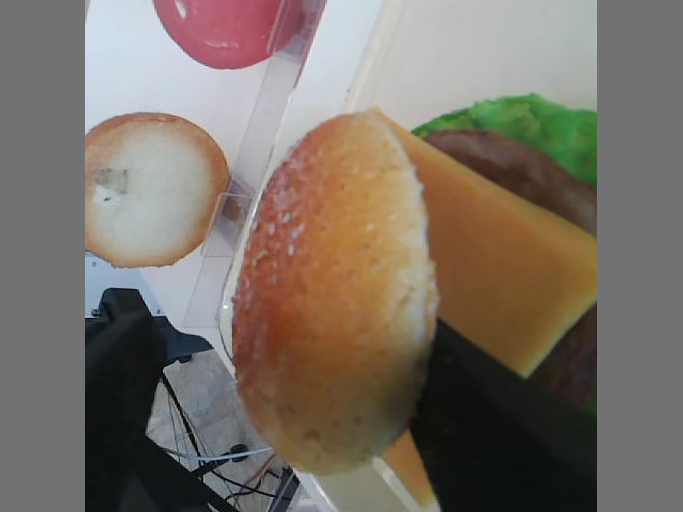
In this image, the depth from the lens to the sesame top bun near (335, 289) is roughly 9.7 cm.
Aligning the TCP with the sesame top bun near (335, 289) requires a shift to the right.
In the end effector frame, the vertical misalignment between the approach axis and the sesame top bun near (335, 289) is 2.4 cm up.
